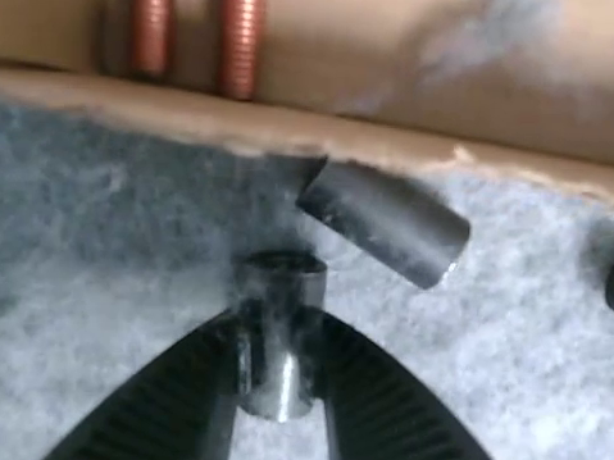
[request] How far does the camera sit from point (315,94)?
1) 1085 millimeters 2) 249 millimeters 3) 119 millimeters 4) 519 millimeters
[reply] 3) 119 millimeters
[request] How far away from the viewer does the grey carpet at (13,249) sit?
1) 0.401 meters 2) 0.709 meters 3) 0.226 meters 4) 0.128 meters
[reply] 4) 0.128 meters
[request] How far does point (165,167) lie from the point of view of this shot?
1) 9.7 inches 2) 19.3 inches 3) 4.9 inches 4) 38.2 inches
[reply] 3) 4.9 inches
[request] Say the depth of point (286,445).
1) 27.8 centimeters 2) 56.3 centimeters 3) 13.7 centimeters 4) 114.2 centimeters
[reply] 3) 13.7 centimeters
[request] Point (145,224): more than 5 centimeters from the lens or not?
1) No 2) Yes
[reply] 2) Yes
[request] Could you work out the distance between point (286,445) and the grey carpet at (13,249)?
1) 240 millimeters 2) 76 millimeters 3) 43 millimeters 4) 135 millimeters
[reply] 2) 76 millimeters
